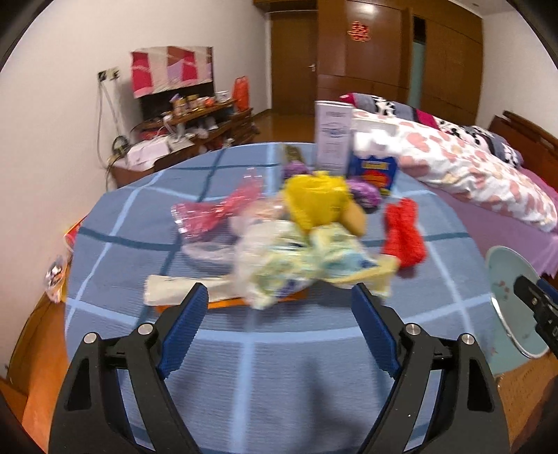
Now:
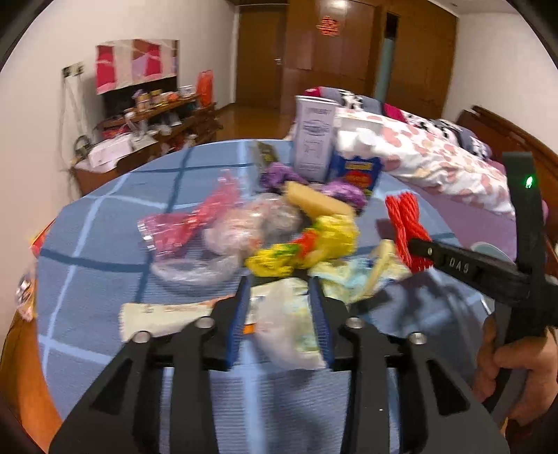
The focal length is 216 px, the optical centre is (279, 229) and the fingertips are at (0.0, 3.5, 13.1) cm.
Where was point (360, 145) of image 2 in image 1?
[375, 145]
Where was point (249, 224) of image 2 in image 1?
[269, 214]
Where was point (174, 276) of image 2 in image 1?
[199, 255]
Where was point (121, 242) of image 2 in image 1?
[155, 225]
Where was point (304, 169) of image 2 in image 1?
[325, 168]
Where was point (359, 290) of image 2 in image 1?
[353, 276]
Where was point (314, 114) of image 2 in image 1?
[332, 117]
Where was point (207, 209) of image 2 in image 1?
[232, 201]
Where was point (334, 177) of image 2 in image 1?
[352, 175]
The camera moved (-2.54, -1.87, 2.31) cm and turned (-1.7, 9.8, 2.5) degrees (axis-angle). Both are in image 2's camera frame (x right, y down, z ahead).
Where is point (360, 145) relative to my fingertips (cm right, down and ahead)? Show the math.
Match in image 1: (375, 145)
Lens distortion: too large to triangulate
Estimated depth: about 25.4 cm
Right of the camera: about 10.7 cm
Down from the camera: about -11.0 cm
Offset = (right, down, depth) - fingertips = (10.7, -11.0, 25.4) - (0.0, 3.5, 13.1) = (10.7, -14.5, 12.3) cm
Would closing now pinch that exact spot? no
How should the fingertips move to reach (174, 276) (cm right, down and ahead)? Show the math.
Match in image 1: (199, 255)
Lens distortion: too large to triangulate
Estimated depth: about 17.6 cm
Right of the camera: about -9.5 cm
Down from the camera: about 4.3 cm
Offset = (right, down, depth) - fingertips = (-9.5, 4.3, 17.6) - (0.0, 3.5, 13.1) = (-9.5, 0.8, 4.5) cm
Would closing now pinch that exact spot? no
